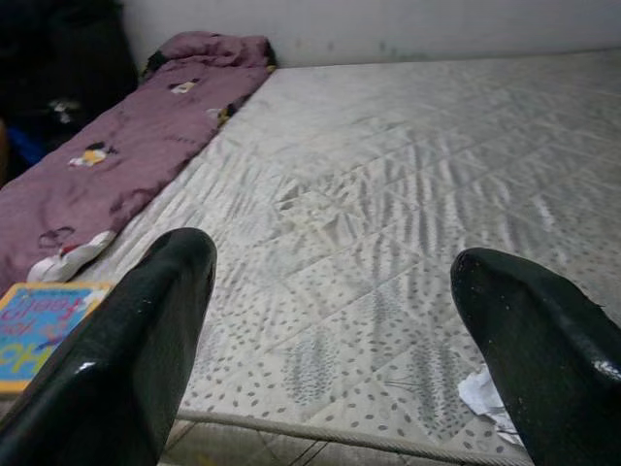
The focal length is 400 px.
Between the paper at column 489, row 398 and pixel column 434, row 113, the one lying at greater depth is pixel column 434, row 113.
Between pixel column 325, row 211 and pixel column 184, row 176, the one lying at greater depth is pixel column 184, row 176.
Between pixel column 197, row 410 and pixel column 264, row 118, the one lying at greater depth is pixel column 264, row 118.
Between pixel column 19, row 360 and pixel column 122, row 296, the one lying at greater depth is pixel column 19, row 360.
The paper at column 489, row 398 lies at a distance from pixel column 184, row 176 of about 70.9 cm.
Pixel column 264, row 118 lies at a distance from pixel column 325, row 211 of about 47.9 cm.
